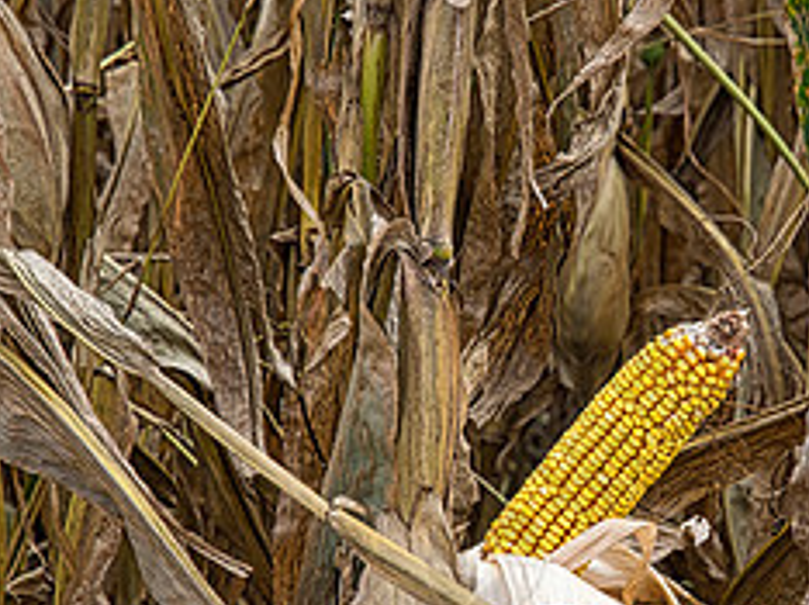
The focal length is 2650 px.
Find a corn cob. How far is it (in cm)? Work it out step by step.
Position in the image: (624, 437)
Endpoints: (506, 551), (741, 312)
Span in the image = sqrt((741 - 506)^2 + (551 - 312)^2) = 335 px
Actual span: about 19.0 cm
Distance = focal length * actual span / span in the image = 2650 * 19.0 / 335 = 150.3 cm
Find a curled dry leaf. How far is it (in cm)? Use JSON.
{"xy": [115, 489], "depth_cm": 148.1}
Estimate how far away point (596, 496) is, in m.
1.50
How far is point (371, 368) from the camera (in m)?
1.45
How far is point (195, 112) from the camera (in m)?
1.57
